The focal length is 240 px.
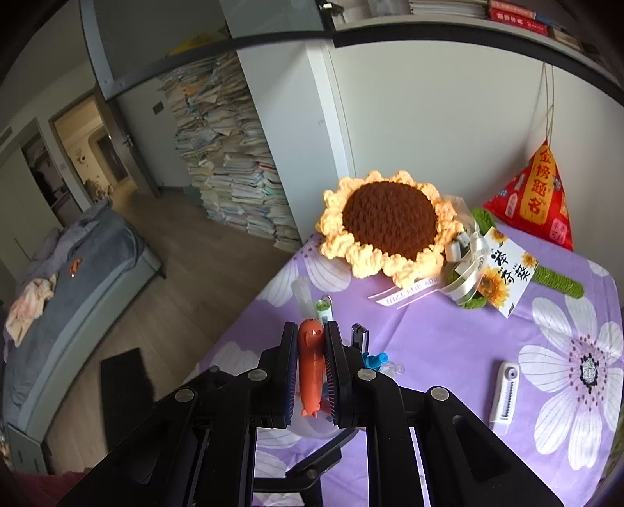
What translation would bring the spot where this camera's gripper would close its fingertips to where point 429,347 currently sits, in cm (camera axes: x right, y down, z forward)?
(12.8, 5.1, 9.9)

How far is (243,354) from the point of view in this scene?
277 millimetres

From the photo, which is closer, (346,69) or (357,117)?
(346,69)

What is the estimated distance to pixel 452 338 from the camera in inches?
8.88

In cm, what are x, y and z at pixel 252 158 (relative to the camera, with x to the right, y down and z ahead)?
(-24.0, -45.4, 91.8)

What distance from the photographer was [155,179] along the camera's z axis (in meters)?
2.657

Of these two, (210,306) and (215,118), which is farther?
(210,306)

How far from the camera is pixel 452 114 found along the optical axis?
0.381 meters

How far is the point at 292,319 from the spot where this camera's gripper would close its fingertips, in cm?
17.3

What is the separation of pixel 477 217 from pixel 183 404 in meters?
0.397

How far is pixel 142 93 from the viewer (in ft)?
4.748

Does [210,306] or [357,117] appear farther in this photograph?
[210,306]

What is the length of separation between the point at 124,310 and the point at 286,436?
1.547 metres

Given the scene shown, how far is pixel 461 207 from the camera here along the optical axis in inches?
10.20

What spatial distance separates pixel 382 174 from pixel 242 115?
563mm

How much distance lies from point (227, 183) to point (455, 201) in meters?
1.152

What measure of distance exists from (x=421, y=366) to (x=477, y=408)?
8.2cm

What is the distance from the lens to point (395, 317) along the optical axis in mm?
265

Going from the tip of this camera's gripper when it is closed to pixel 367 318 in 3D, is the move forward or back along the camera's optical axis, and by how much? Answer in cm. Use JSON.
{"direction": "forward", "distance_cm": 14.5}

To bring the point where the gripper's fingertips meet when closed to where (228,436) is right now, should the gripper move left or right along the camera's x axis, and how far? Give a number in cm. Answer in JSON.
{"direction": "left", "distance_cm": 2.2}

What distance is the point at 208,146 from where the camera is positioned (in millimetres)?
1027

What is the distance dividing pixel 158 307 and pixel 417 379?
134.6cm

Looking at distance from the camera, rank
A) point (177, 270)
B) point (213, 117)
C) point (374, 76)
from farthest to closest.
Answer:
point (177, 270) → point (213, 117) → point (374, 76)

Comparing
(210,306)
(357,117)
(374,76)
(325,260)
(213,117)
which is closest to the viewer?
(325,260)

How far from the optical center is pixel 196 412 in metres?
0.061

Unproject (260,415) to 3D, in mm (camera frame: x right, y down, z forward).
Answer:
(-16, 49, 67)

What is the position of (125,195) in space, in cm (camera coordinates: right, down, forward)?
(-357.2, -137.9, 350.5)
